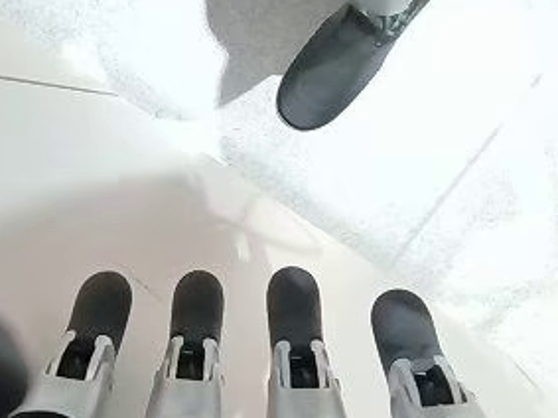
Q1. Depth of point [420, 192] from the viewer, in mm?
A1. 566 mm

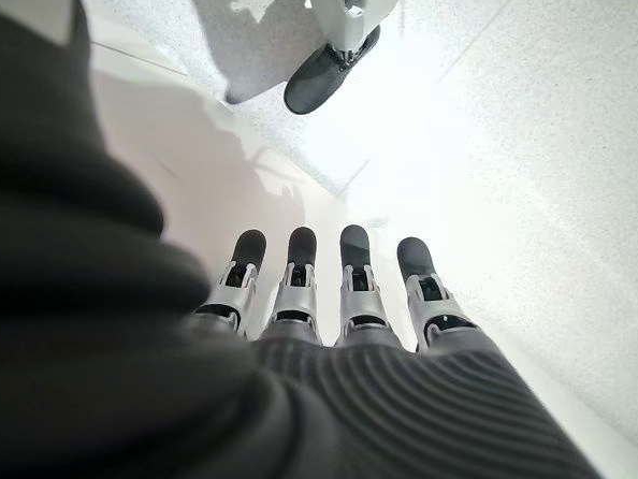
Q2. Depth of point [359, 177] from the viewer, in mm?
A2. 561 mm

